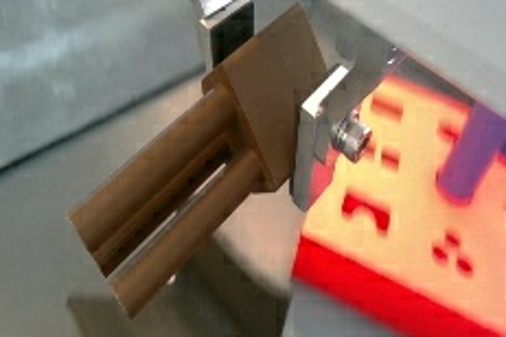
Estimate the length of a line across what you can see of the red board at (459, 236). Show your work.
Real size ≈ 18.9 cm
Edge pixels: (407, 334), (501, 161)
Size in the image = sqrt((501 - 407)^2 + (334 - 161)^2) = 197 px
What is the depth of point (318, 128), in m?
0.108
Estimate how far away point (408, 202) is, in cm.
31.3
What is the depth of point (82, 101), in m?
0.385
